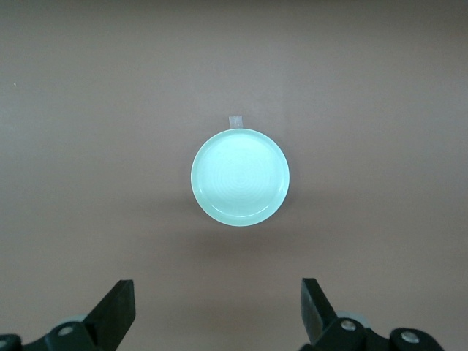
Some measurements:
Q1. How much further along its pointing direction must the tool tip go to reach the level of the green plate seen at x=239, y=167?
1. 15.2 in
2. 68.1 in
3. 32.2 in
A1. 1.

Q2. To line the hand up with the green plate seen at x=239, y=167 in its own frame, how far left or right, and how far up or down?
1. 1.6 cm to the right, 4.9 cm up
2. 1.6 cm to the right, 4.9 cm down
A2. 1.

